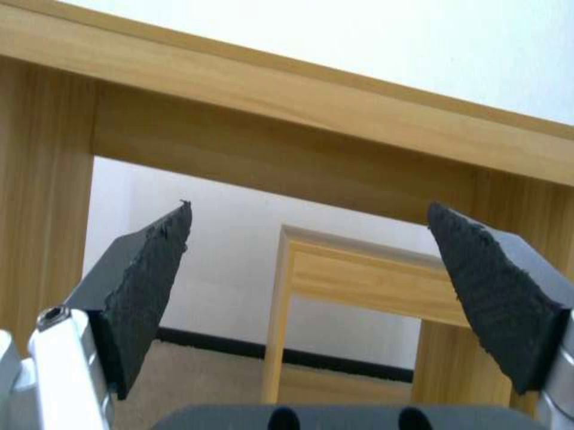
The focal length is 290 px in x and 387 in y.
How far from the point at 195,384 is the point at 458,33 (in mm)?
1535

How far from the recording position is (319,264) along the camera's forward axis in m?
0.656

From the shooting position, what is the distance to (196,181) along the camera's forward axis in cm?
124.4

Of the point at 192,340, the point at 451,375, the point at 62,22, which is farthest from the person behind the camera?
the point at 192,340

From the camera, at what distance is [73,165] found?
84.0 centimetres

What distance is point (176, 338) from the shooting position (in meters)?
1.253

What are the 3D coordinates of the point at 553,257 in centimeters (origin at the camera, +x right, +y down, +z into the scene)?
(64.5, 7.6, 69.3)

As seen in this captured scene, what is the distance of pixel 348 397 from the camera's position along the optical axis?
98.9 centimetres

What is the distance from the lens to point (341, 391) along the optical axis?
1.009 metres

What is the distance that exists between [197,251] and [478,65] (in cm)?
140.1

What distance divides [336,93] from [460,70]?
3.349ft

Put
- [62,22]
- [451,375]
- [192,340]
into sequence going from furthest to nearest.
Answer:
[192,340]
[451,375]
[62,22]

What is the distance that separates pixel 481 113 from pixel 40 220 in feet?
3.511

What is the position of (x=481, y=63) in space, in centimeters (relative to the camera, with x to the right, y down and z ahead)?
(87.8, -51.5, 129.4)

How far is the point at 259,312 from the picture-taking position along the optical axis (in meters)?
1.292

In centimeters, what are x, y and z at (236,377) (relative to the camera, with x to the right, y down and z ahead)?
(-19.5, 46.9, 111.0)

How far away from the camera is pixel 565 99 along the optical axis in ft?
4.360

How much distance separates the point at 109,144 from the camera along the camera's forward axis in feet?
3.140

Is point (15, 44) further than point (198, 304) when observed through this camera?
No

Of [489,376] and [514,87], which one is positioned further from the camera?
[514,87]

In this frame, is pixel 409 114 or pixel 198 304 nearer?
pixel 409 114

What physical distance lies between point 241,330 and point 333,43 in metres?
1.031

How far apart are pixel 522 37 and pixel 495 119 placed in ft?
3.383
